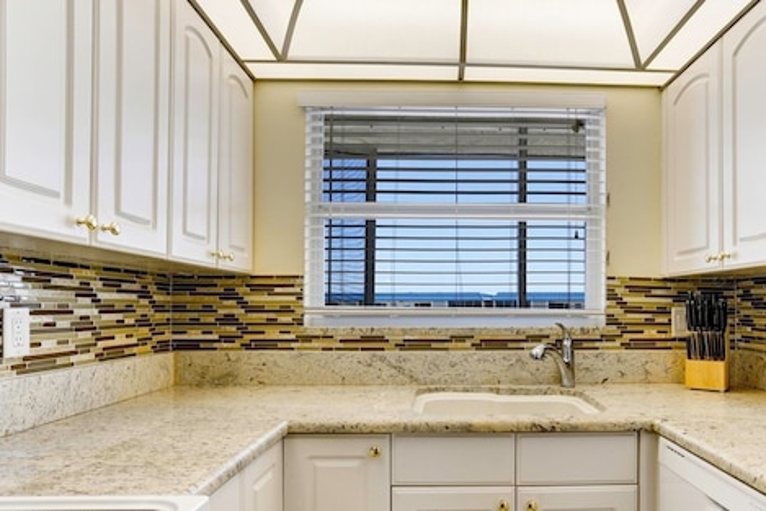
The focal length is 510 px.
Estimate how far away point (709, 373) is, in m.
1.897
